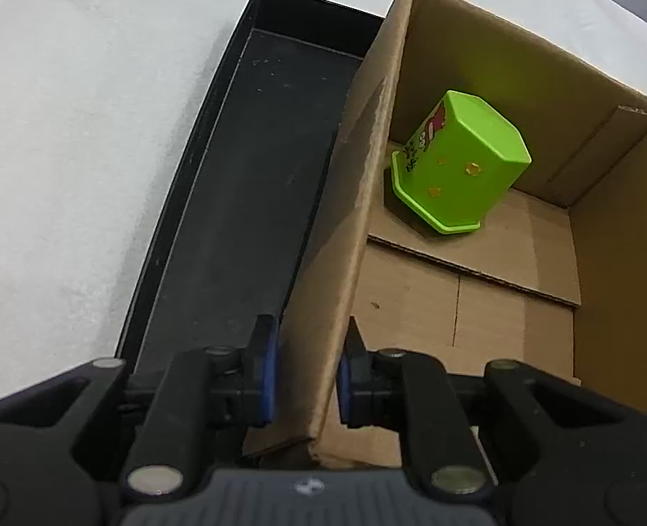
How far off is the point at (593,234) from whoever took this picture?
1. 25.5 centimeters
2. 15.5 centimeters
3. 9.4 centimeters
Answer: 1
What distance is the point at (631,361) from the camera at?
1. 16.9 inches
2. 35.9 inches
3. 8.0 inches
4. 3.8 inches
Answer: 3
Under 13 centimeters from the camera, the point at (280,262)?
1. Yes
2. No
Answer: 2
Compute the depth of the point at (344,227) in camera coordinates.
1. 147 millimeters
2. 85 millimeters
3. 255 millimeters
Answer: 1
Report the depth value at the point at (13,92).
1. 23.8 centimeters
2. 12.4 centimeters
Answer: 1
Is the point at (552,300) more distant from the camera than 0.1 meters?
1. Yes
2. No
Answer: 1
